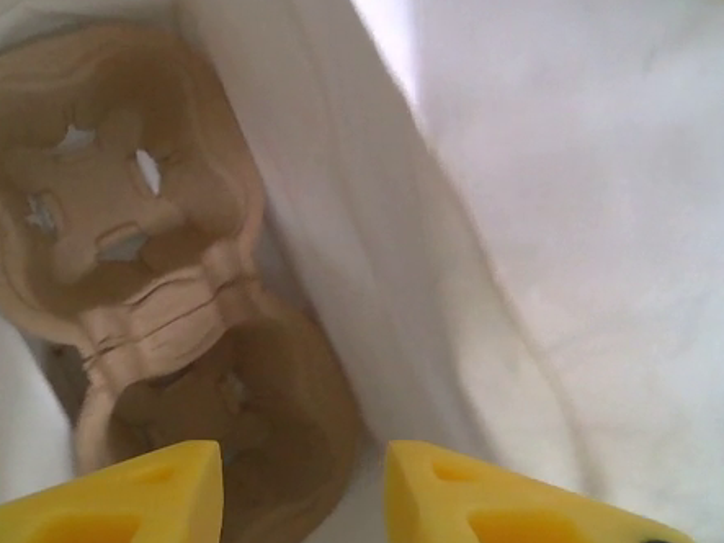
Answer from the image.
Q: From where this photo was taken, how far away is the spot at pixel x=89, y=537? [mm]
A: Close to 71 millimeters.
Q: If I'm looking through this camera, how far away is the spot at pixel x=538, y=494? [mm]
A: Roughly 77 millimeters.
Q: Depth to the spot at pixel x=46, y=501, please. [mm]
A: About 70 millimeters from the camera.
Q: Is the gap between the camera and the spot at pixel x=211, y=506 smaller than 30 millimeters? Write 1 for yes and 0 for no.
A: 0
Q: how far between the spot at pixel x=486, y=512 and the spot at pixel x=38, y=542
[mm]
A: Roughly 48 millimeters in a straight line.
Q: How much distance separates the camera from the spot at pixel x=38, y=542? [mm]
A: 65 millimeters, roughly.
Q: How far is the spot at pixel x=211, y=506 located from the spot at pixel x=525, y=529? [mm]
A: My estimate is 39 millimeters.
